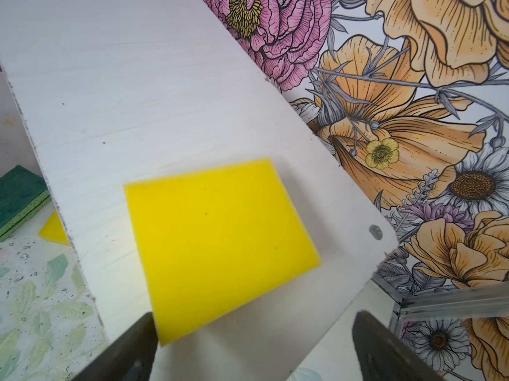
Which horizontal and vertical shift centers the end effector on the thick yellow sponge located at 225,243? [m]
Left: 0.014 metres, up: 0.022 metres
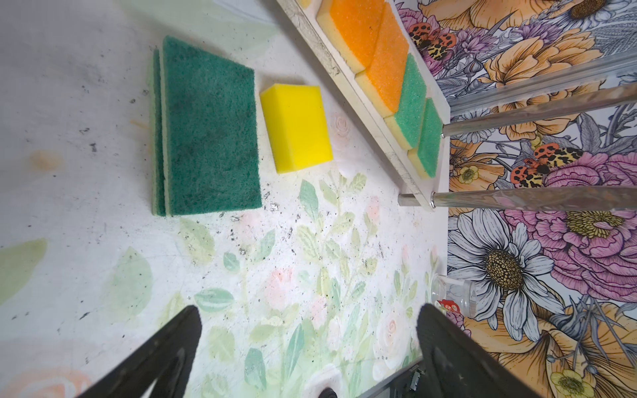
Which horizontal and vertical shift centers the end effector on the dark green sponge located at 209,105? [m]
Left: 0.074 metres, up: 0.066 metres
